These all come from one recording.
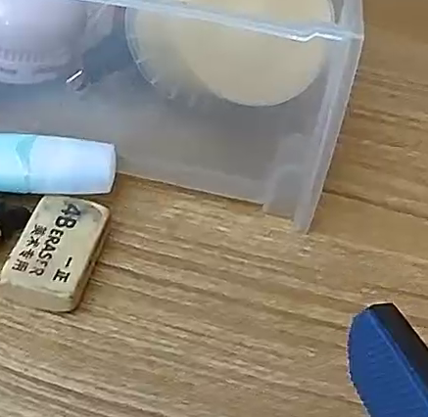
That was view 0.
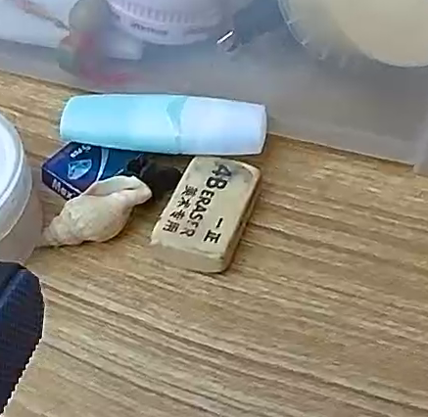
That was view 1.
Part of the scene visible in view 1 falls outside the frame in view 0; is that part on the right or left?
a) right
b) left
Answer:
b
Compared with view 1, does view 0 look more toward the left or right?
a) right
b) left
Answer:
a
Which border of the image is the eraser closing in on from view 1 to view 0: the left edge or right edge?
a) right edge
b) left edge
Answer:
b
